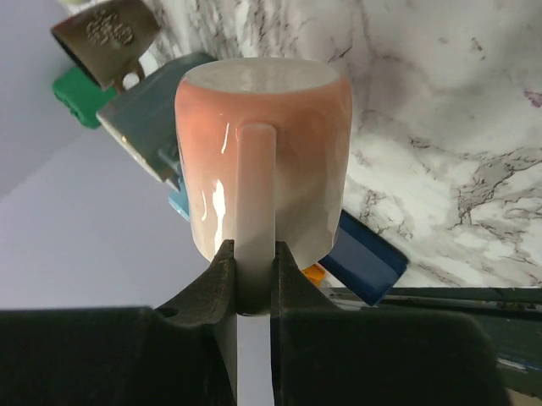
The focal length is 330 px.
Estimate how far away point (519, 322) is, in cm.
26.7
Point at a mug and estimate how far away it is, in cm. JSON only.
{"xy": [264, 123], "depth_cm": 12.2}
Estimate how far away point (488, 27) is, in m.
0.124
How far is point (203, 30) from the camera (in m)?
0.284
